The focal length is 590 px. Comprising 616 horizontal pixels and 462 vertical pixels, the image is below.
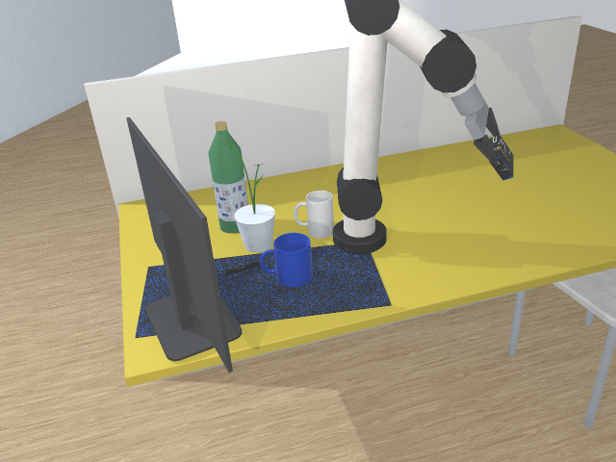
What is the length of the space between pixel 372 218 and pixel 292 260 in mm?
264

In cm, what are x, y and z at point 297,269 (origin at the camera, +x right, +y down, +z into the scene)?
(-2.4, 9.0, 140.6)

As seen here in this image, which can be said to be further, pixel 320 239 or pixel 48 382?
pixel 48 382

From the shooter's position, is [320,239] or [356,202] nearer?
[356,202]

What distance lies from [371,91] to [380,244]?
1.339 feet

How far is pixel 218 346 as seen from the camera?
1122mm

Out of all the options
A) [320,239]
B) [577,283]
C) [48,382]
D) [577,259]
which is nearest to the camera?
[577,259]

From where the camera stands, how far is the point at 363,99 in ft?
4.425

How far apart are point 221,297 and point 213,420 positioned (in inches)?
33.72

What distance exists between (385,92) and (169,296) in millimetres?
991

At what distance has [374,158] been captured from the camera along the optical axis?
1.440 m

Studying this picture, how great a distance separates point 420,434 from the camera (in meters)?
1.975

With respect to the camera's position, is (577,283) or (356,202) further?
(577,283)

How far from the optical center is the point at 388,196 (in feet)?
5.899

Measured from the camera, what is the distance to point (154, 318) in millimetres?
1347

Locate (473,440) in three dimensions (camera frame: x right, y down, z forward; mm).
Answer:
(541, 686, 1943)

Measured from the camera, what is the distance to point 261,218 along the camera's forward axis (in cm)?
153.9

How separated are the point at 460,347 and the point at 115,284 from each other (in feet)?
5.269

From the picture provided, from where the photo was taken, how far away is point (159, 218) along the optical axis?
118.9 cm

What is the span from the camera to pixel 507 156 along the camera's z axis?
4.802ft

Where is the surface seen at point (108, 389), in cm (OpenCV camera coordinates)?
(-75.3, 59.7, 223.5)

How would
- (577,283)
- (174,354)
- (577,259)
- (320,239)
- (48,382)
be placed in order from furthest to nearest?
1. (48,382)
2. (577,283)
3. (320,239)
4. (577,259)
5. (174,354)

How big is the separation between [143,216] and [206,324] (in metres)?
0.721
